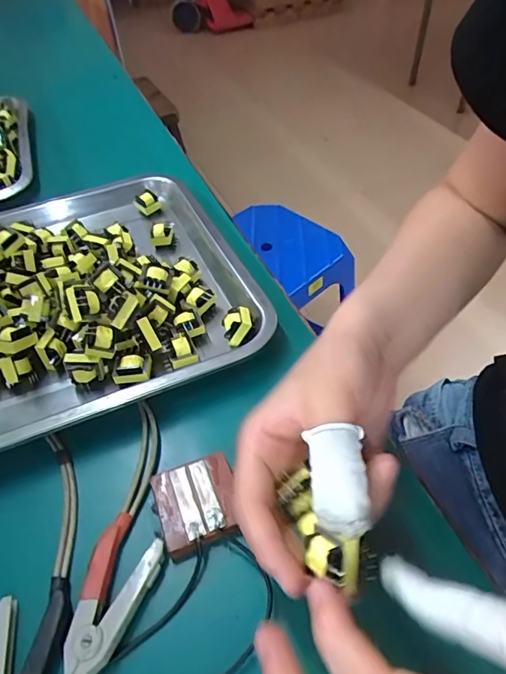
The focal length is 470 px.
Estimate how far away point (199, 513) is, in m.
0.274
